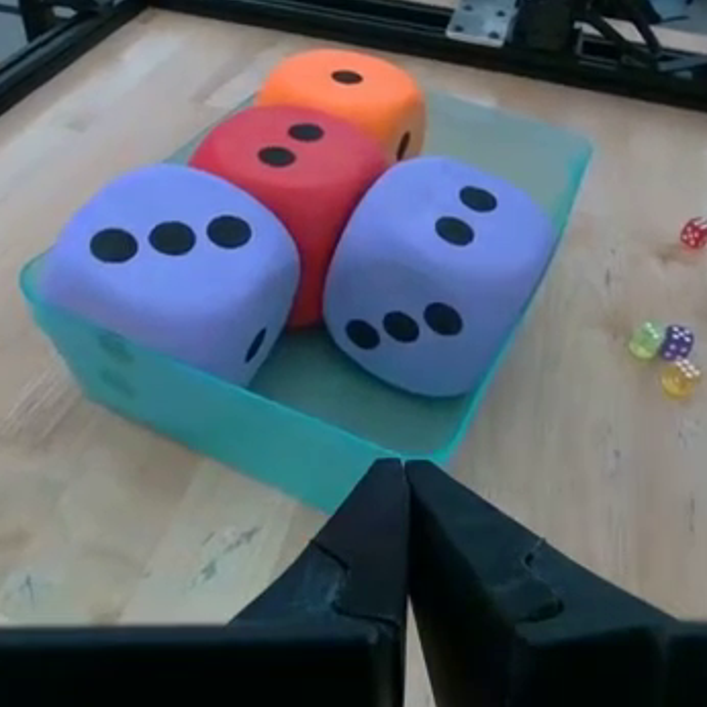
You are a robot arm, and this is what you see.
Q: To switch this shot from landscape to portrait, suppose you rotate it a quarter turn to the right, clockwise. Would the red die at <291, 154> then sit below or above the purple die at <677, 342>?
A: above
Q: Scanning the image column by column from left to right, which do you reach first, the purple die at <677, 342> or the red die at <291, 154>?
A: the red die
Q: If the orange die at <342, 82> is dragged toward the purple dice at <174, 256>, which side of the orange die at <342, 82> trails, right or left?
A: right
